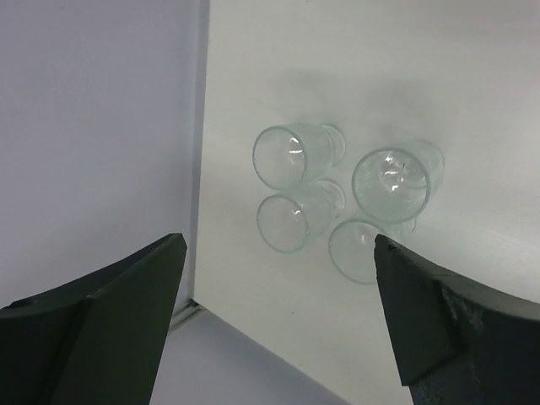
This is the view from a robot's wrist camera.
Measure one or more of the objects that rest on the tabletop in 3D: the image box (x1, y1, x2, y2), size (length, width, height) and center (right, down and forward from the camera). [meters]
- clear glass cup: [252, 123, 346, 190]; [0.063, 0.062, 0.112]; [0.042, -0.060, 0.383] m
- clear glass cup: [352, 140, 444, 224]; [0.093, 0.090, 0.033]; [0.139, -0.029, 0.373] m

